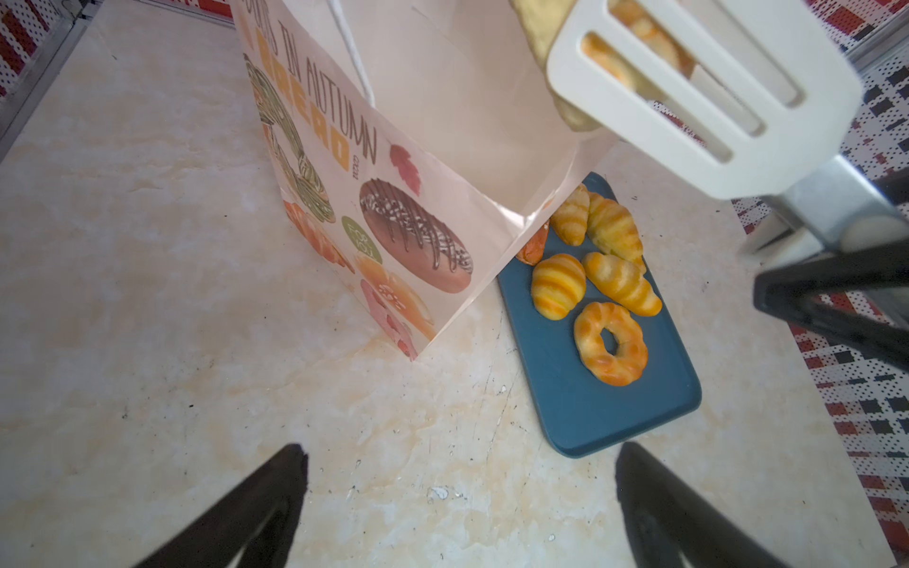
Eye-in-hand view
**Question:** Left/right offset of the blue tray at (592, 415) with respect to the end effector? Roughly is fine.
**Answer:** Compared with the fingertips, the blue tray at (592, 415) sits off to the side by 16 centimeters to the right.

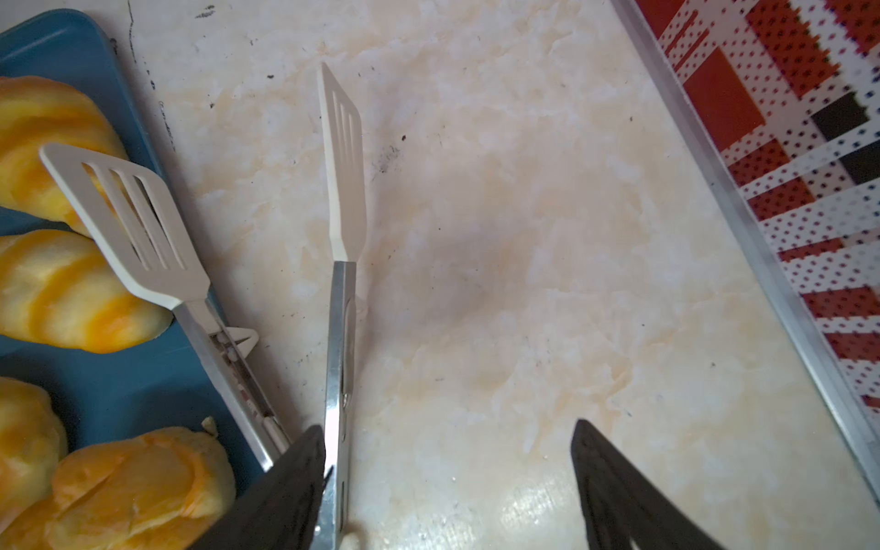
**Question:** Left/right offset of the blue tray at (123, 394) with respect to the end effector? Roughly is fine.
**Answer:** Compared with the fingertips, the blue tray at (123, 394) sits off to the side by 19 centimeters to the left.

